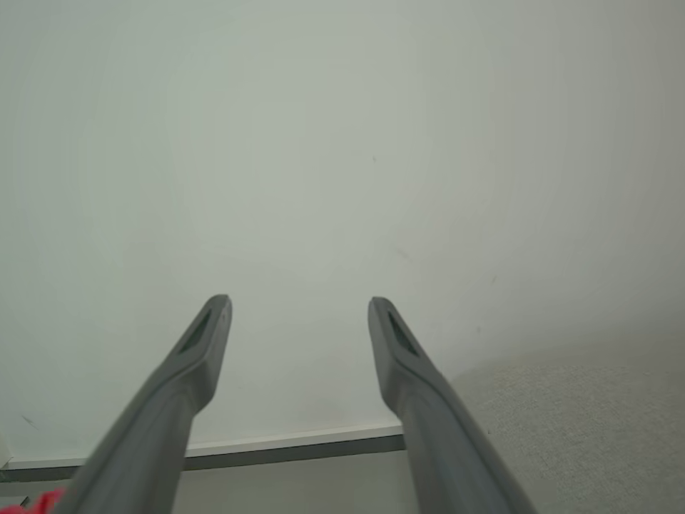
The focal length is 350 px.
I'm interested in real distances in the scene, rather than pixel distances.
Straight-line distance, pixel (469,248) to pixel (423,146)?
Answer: Looks like 7.5 inches.
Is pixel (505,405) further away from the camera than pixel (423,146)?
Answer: no
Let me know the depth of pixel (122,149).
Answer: I'd estimate 22.5 inches.
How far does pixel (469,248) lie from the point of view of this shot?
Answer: Looks like 24.8 inches.
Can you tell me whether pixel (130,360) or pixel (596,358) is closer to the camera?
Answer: Pixel (596,358) is the nearer one.
